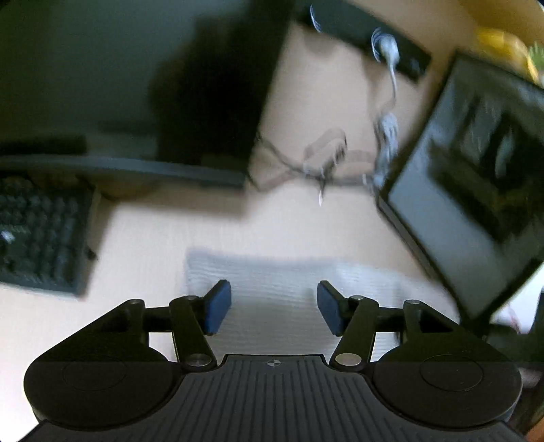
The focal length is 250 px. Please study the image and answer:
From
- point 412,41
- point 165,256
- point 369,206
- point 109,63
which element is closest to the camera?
point 109,63

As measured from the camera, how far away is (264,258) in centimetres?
33.4

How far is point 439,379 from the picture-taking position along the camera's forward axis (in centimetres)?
4.4

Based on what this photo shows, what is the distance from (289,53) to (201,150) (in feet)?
0.893

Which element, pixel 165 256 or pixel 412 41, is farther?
pixel 412 41

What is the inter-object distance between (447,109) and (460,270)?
0.294m

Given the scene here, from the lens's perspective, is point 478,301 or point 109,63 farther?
point 478,301

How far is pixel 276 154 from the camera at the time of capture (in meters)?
0.479

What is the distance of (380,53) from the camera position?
0.340 meters

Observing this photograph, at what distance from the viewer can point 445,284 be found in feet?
1.180

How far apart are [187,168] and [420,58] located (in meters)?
0.499

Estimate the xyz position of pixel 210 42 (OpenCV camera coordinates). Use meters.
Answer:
(-0.051, -0.155, 0.173)

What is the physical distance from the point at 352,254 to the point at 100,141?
38.0 centimetres

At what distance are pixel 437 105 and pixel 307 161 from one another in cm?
29.6

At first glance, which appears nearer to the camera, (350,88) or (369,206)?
(350,88)

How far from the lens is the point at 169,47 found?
167 mm

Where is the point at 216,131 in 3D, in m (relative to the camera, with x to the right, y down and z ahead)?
(-0.051, -0.088, 0.227)

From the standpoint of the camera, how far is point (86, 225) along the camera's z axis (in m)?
0.231

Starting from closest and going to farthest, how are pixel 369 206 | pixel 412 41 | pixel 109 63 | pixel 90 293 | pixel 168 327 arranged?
pixel 168 327 → pixel 109 63 → pixel 90 293 → pixel 412 41 → pixel 369 206

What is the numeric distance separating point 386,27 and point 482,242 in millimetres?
406

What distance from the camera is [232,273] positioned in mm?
293

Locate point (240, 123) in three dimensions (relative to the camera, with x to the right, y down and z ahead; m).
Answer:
(-0.028, -0.096, 0.227)

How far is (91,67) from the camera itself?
0.153 metres
